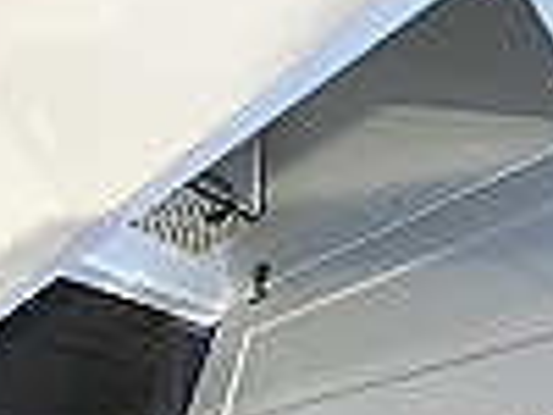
range to the surface at (235, 118) ... 12.8 cm.
the surface at (190, 384) / the surface at (229, 273) distance ... 24.5 cm.
3D dist the surface at (284, 152) to the small metal fitting @ (257, 284) ... 30.7 cm.
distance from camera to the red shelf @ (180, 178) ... Not visible.
